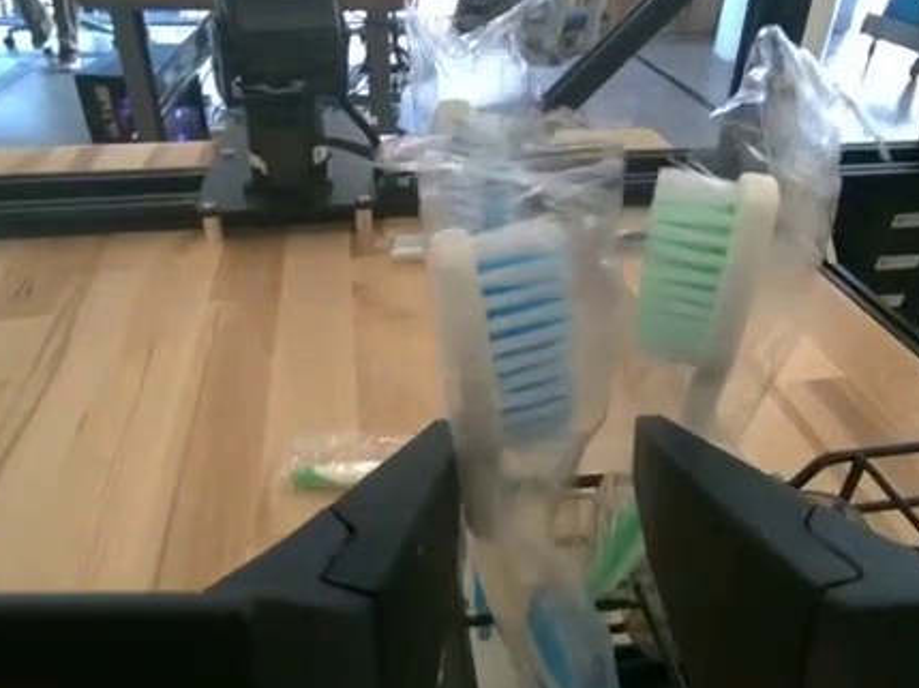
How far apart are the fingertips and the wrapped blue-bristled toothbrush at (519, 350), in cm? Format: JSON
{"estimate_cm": 1.7}
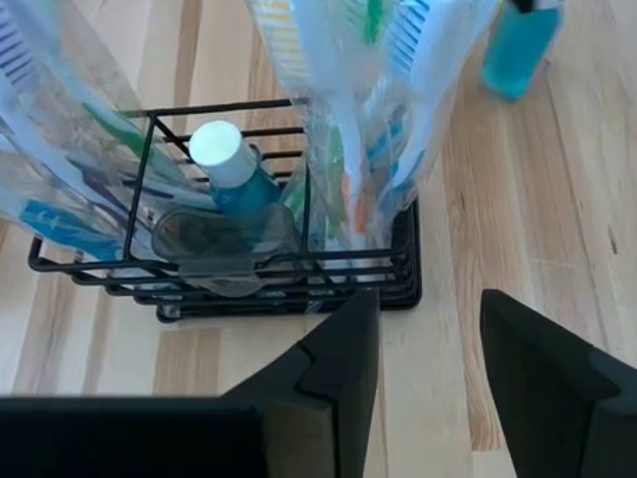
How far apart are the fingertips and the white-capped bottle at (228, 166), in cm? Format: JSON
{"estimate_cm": 12.2}
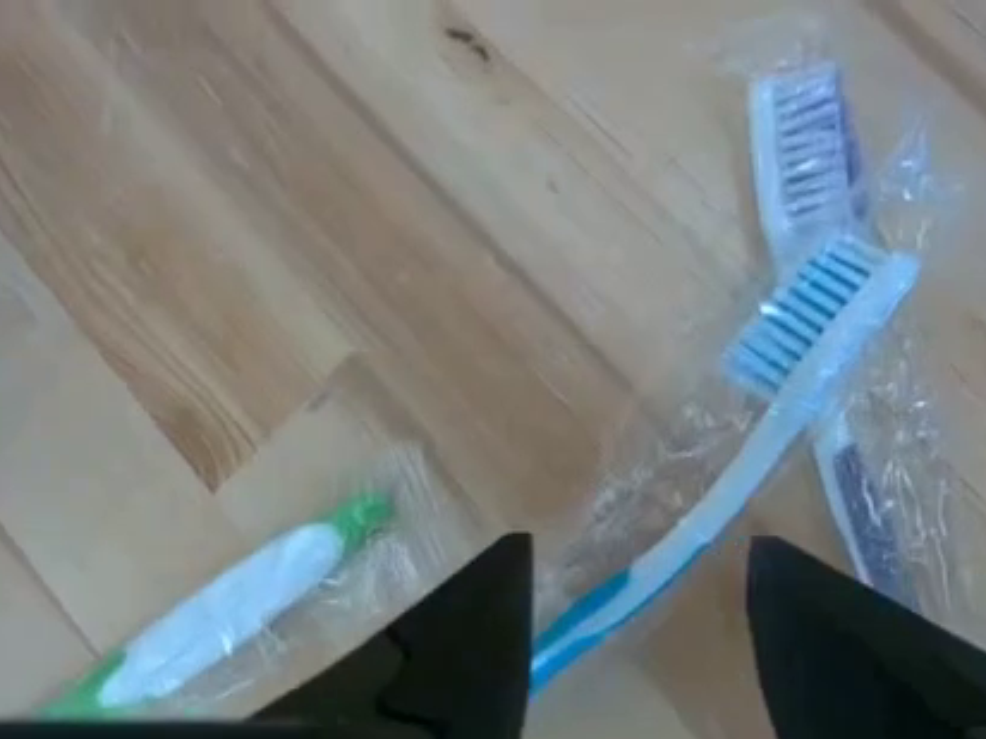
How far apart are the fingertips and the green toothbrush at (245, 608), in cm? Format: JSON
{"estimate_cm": 9.0}
